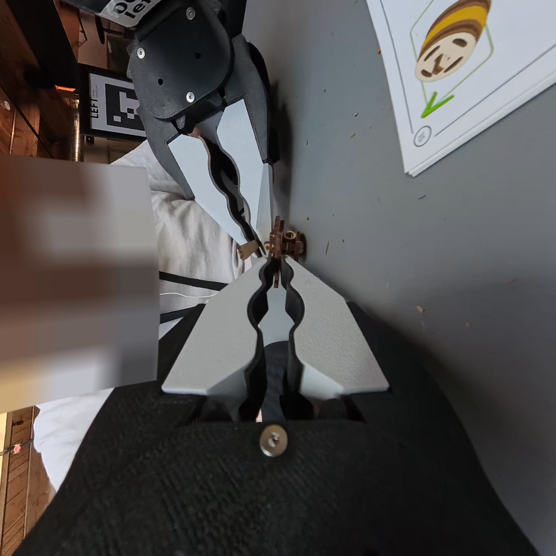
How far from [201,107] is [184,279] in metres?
0.244

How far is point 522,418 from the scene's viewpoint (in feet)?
0.209

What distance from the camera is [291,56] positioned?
0.563 ft

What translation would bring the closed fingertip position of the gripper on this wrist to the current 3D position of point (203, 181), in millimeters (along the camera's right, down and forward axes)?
(-52, -56, 15)

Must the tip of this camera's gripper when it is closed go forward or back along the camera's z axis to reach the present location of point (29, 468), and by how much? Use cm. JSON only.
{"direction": "forward", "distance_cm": 346.3}

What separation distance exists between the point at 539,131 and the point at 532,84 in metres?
0.012

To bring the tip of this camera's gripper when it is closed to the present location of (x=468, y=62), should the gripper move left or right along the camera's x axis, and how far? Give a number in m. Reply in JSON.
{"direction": "right", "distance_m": 0.058}

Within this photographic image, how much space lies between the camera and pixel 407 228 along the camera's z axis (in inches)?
3.66

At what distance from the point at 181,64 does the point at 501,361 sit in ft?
0.715

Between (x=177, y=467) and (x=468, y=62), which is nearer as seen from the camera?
(x=177, y=467)

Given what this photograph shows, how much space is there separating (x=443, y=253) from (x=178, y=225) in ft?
1.262

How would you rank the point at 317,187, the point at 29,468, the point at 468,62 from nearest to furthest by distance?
the point at 468,62, the point at 317,187, the point at 29,468

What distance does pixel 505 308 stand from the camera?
0.066m

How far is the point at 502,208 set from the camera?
0.065 metres

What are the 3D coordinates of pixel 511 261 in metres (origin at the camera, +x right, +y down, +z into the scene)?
(0.064, -0.005, 0.064)

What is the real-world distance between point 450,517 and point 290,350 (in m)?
0.047

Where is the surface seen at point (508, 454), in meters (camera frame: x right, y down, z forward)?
(0.066, 0.051, 0.067)

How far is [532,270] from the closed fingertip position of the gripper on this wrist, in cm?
11.5

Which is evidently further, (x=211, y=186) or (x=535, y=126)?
(x=211, y=186)

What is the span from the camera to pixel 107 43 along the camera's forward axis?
4.361m

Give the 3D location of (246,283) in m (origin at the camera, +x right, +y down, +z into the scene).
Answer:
(-0.015, 0.003, 0.108)

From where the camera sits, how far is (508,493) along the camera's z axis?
6.8cm

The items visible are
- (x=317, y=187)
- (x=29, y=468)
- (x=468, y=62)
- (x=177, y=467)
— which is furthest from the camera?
(x=29, y=468)

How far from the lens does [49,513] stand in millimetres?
44

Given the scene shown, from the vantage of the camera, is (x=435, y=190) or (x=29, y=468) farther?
(x=29, y=468)

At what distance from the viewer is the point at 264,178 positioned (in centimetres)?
16.0

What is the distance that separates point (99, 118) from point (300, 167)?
890 mm
